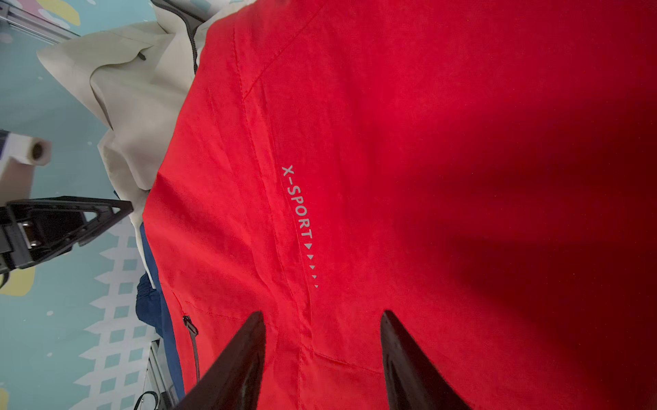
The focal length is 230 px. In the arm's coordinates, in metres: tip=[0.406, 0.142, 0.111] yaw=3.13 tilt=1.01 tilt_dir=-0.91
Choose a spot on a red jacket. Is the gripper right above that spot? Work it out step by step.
Red jacket: pixel (411, 160)
Where the gripper would land: (400, 309)
Error right in the image ≈ 0.027 m
Error up in the image ≈ 0.074 m
Image right, in the arm's axes = (cos(yaw), sin(yaw)) = (cos(3.13), sin(3.13)) = (-1.000, 0.012)
Image up, in the arm's axes = (-sin(yaw), cos(yaw)) = (-0.012, -1.000)
Move = error right · image right + error up · image up = 0.027 · (-1.000, 0.012) + 0.074 · (-0.012, -1.000) = (-0.028, -0.074) m
Target = tip + move = (0.406, 0.142) + (-0.028, -0.074) = (0.378, 0.068) m
Distance to move = √((-0.028)² + (-0.074)²) = 0.079 m
Lined up (within 0.02 m)? 0.079 ≥ 0.02, so no
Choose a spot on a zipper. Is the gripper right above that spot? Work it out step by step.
Zipper: pixel (190, 326)
Where the gripper would land: (400, 309)
Error right in the image ≈ -0.216 m
Error up in the image ≈ -0.037 m
Image right, in the arm's axes = (cos(yaw), sin(yaw)) = (cos(3.13), sin(3.13)) = (-1.000, 0.012)
Image up, in the arm's axes = (-sin(yaw), cos(yaw)) = (-0.012, -1.000)
Move = error right · image right + error up · image up = -0.216 · (-1.000, 0.012) + (-0.037) · (-0.012, -1.000) = (0.216, 0.034) m
Target = tip + move = (0.406, 0.142) + (0.216, 0.034) = (0.622, 0.176) m
Distance to move = √(0.216² + 0.034²) = 0.219 m
Lined up (within 0.02 m)? 0.219 ≥ 0.02, so no
